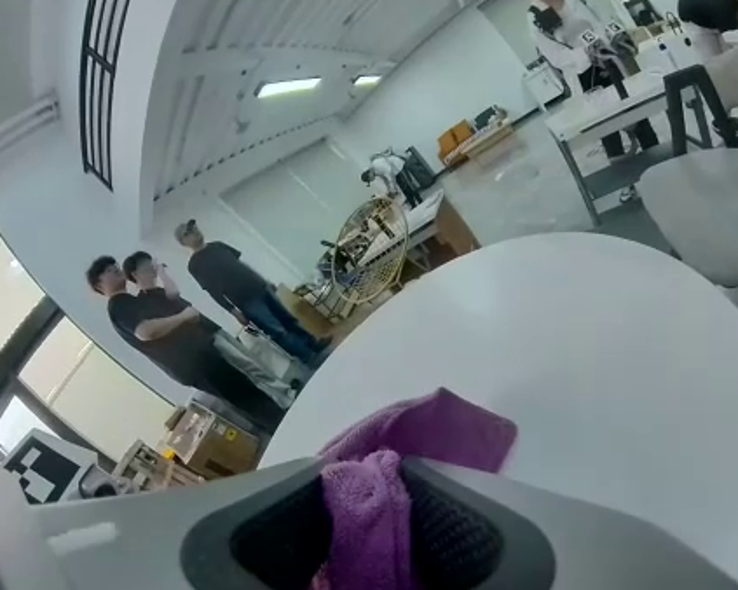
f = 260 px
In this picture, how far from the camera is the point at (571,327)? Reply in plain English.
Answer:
It's 0.15 m away.
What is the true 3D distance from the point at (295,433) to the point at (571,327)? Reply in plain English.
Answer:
It's about 0.34 m.
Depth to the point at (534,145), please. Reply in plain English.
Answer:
Roughly 3.13 m from the viewpoint.
